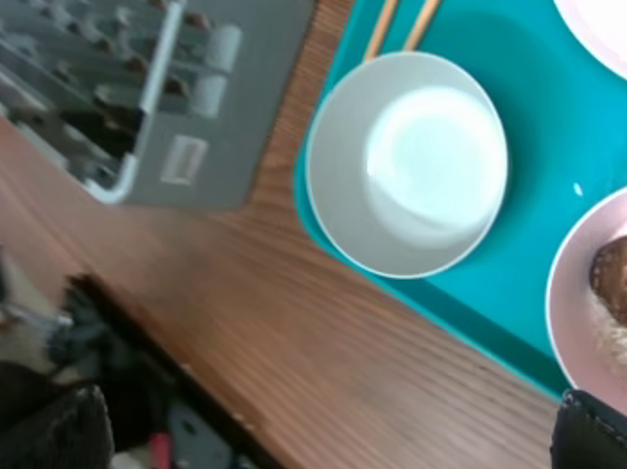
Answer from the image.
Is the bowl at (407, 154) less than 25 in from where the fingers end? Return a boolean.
true
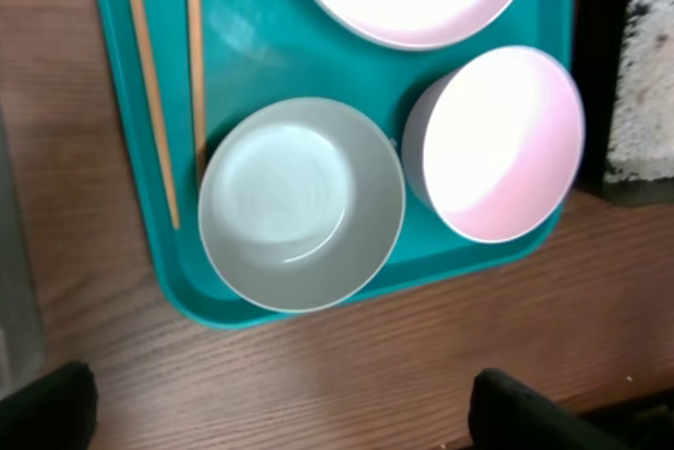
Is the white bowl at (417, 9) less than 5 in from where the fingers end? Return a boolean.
false
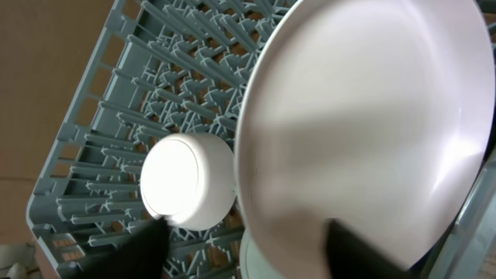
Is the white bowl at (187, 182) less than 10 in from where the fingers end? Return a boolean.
true
